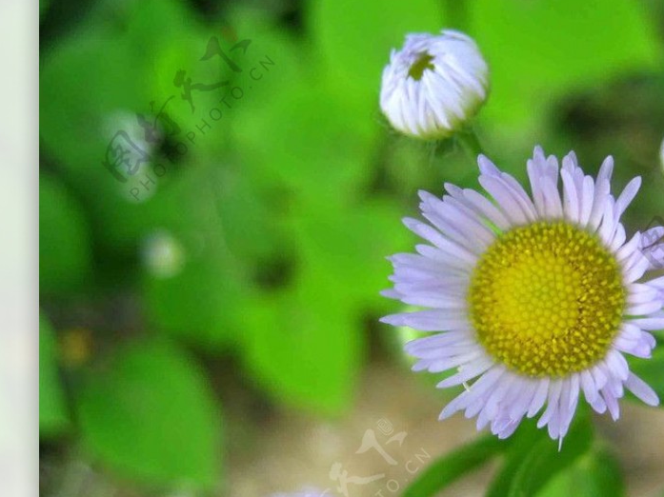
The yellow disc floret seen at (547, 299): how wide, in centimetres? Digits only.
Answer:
1.1
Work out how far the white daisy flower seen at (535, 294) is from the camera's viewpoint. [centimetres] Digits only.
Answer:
11.1
